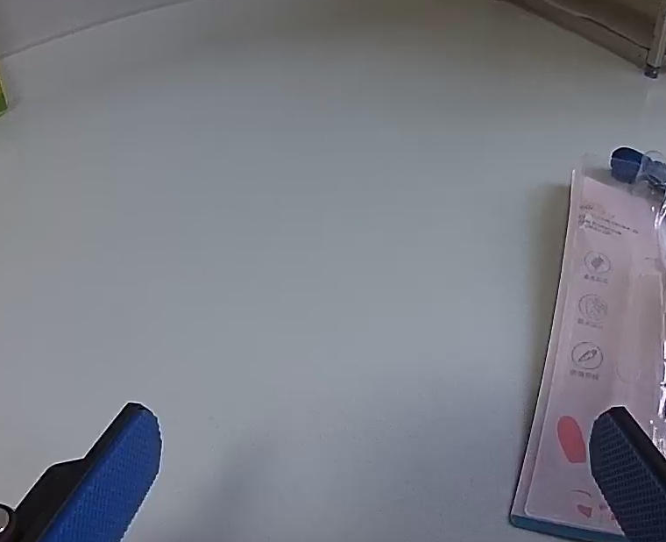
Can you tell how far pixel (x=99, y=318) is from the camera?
about 20.9 cm

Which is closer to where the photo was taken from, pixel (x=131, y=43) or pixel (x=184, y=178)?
pixel (x=184, y=178)

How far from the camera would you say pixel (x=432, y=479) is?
about 15.5 cm

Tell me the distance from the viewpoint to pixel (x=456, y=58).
about 37.8 cm

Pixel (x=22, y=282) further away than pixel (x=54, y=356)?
yes

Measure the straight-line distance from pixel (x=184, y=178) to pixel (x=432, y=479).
about 20.0 cm

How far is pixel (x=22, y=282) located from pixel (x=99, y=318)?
about 5.6 cm

